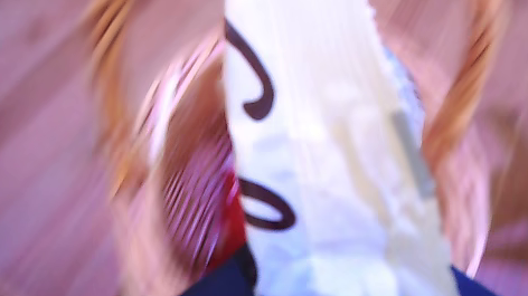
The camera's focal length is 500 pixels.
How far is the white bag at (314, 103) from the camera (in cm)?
7.6
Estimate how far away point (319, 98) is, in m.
0.07
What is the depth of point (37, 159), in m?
0.41
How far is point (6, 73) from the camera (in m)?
0.48
